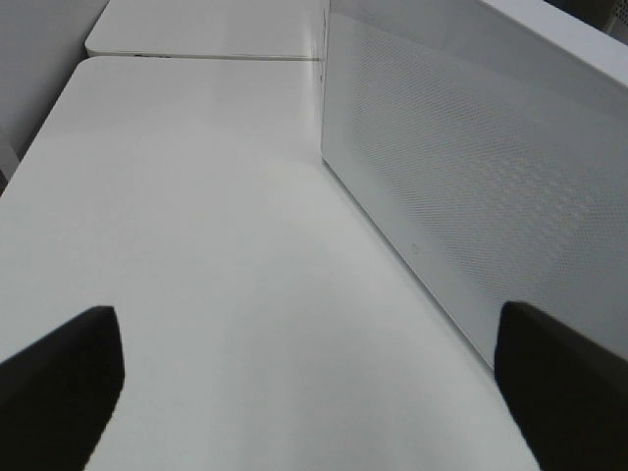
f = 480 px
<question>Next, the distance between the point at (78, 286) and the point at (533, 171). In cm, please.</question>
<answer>That's roughly 36.6 cm.</answer>
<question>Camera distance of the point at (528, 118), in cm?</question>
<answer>The depth is 25.5 cm.</answer>
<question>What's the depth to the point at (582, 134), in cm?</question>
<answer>Roughly 22.9 cm from the viewpoint.</answer>
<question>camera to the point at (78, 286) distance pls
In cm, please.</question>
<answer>That's 42.0 cm.</answer>
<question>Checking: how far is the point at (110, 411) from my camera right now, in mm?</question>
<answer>Its depth is about 114 mm.</answer>
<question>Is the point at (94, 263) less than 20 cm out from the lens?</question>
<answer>No</answer>
